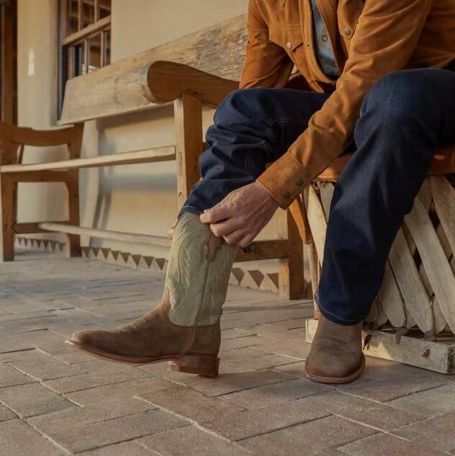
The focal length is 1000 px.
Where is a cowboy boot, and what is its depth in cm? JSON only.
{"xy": [176, 309], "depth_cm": 187.3}
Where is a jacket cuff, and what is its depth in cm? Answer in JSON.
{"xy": [284, 180], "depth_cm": 183.4}
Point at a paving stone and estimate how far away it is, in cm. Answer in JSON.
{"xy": [115, 429], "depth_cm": 163.1}
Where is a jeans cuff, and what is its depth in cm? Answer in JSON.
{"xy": [337, 318], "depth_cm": 191.2}
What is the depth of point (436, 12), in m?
1.993
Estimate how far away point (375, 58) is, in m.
1.894
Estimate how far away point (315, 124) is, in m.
1.879
